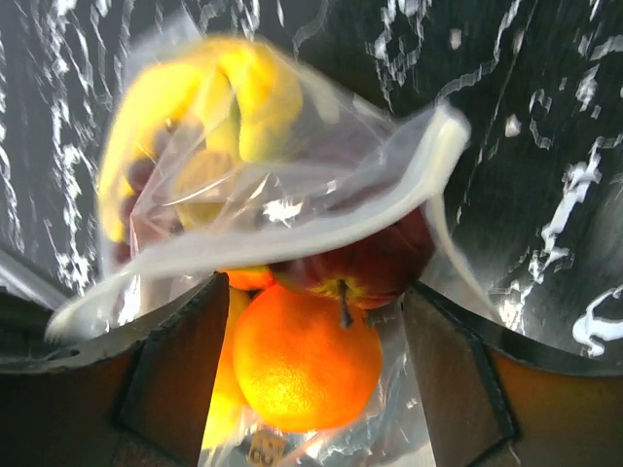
1. In three-dimensional space, how far apart are point (53,83) and point (377,104) in m? Tell me briefly.
My estimate is 0.322 m.
2. In three-dimensional space, how far apart are point (313,333) and point (602,302) in m? Tell me briefly.
My estimate is 0.132 m.
3. In three-dimensional space, how far apart are point (198,341) and point (533,188) in m? Tell me briefly.
My estimate is 0.159 m.
4. How much extra distance from the camera does point (313,333) have compared with point (198,341) in m? Tell me briefly.
Just about 0.050 m.
5. With point (602,302) as zero, what's the depth of point (164,36) in m? Tell me briefly.
It's 0.097 m farther away.
6. Compare point (533,188) with point (377,104): which one is closer to the camera? Tell me briefly.
That would be point (533,188).
7. Quick one: depth of point (53,83) in m? Tell me briefly.
Roughly 0.350 m from the viewpoint.
